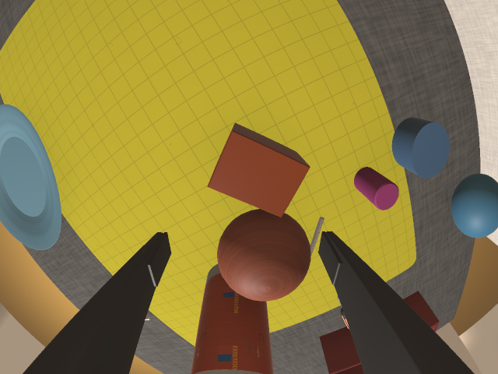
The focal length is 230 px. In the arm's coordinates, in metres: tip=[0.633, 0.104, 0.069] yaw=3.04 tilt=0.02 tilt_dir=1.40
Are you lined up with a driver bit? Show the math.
Driver bit: at (316, 234)
Going straight down, the gripper lands at: (244, 226)
Gap right in the image ≈ 0.061 m
Gap up in the image ≈ -0.033 m
Image right, in the arm's axes = (cos(yaw), sin(yaw)) = (cos(3.04), sin(3.04)) = (-0.995, 0.101)
Image up, in the arm's axes = (-sin(yaw), cos(yaw)) = (-0.101, -0.995)
Move = gap right × image right + gap up × image up = 0.061 × (-0.995, 0.101) + (-0.033) × (-0.101, -0.995) = (-0.057, 0.039) m
Goal = tip + move = (0.633, 0.104) + (-0.057, 0.039) = (0.576, 0.143) m
Length of the move = √((-0.057)² + 0.039²) = 0.069 m
Lined up (within 0.02 m)? 0.069 ≥ 0.02, so no
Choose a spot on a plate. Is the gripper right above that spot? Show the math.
Plate: at (26, 183)
Going straight down, the gripper lands at: (244, 226)
Gap right in the image ≈ -0.235 m
Gap up in the image ≈ 0.016 m
Image right, in the arm's axes = (cos(yaw), sin(yaw)) = (cos(3.04), sin(3.04)) = (-0.995, 0.101)
Image up, in the arm's axes = (-sin(yaw), cos(yaw)) = (-0.101, -0.995)
Move = gap right × image right + gap up × image up = -0.235 × (-0.995, 0.101) + 0.016 × (-0.101, -0.995) = (0.232, -0.040) m
Goal = tip + move = (0.633, 0.104) + (0.232, -0.040) = (0.865, 0.064) m
Length of the move = √(0.232² + (-0.040)²) = 0.235 m
Lined up (within 0.02 m)? 0.235 ≥ 0.02, so no
